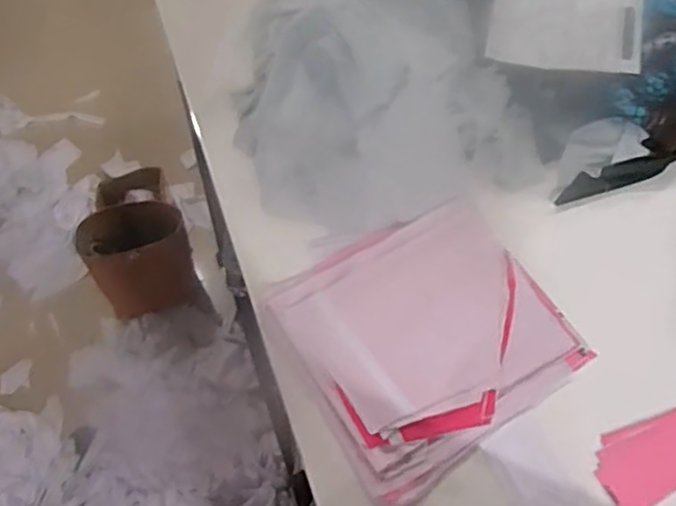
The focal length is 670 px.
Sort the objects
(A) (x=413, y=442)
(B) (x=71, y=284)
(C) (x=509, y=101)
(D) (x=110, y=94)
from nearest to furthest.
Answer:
(A) (x=413, y=442) → (C) (x=509, y=101) → (B) (x=71, y=284) → (D) (x=110, y=94)

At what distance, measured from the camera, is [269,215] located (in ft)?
2.670

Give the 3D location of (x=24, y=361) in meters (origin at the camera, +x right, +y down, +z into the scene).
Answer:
(-0.747, 0.256, 1.594)

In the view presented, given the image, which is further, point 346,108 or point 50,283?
point 50,283

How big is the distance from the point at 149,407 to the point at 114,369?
0.135 metres

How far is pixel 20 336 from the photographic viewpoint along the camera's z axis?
161.8 centimetres

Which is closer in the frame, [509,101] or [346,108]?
[346,108]

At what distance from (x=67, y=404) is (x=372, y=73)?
1181 millimetres

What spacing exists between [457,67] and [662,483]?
1.681 ft

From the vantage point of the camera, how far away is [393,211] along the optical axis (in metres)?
0.789

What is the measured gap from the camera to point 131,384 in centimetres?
157.2

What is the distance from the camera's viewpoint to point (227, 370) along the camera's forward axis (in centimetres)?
155.8

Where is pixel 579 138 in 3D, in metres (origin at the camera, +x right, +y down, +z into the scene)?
(0.303, -0.145, 0.834)

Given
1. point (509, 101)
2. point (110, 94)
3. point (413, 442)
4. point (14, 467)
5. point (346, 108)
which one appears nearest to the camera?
point (413, 442)

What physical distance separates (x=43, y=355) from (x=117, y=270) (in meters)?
0.341

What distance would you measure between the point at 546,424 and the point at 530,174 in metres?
0.308

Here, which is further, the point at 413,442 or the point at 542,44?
the point at 542,44

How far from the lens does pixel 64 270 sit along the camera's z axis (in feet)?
5.595

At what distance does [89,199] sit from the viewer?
1752 millimetres

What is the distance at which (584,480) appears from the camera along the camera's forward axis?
2.185 feet

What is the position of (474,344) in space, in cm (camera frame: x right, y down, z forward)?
(14.4, 9.6, 71.1)

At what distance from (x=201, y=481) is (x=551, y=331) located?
96.4 cm

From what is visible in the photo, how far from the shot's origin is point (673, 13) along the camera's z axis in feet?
2.709
